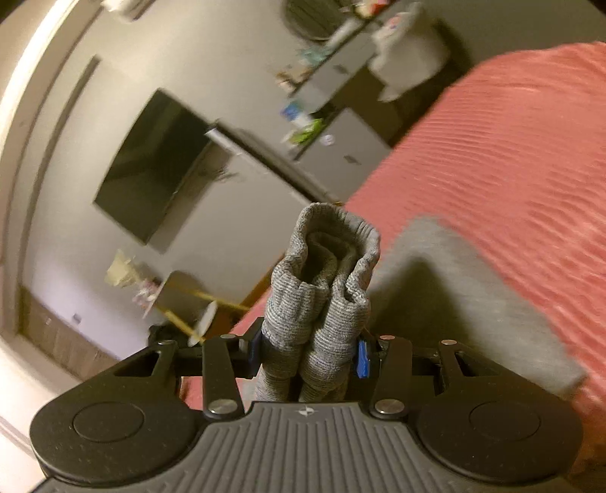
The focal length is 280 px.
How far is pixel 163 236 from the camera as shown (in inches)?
68.65

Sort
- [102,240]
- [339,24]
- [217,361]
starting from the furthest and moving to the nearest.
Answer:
[102,240] → [339,24] → [217,361]

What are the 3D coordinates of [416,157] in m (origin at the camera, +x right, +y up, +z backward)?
(0.193, 0.177, -0.444)

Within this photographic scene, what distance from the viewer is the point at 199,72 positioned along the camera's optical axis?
1.330 metres

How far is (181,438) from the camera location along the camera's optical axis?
4.4 cm

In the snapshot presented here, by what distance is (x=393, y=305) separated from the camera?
252 millimetres

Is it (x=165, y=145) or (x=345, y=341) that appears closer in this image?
(x=345, y=341)

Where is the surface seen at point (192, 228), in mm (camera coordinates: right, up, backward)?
(-760, 199, -1765)

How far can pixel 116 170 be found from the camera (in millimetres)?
1445

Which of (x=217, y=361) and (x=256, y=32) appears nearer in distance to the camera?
(x=217, y=361)

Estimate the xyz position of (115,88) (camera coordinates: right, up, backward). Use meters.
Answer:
(-1.230, 1.092, -1.249)

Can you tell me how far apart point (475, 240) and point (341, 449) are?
285 mm

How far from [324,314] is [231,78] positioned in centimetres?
173.4

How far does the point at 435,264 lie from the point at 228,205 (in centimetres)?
167.2

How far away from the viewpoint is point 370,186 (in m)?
0.522

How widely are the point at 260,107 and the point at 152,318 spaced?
169.7cm

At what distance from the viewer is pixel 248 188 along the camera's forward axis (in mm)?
1721

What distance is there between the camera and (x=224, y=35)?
49.11 inches

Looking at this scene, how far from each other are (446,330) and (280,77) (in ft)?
5.337

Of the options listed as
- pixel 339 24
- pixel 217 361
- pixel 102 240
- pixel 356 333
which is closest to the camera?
pixel 217 361

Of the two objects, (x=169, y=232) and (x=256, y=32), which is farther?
(x=169, y=232)

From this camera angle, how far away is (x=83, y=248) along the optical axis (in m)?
1.636

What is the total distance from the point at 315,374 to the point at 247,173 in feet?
5.622
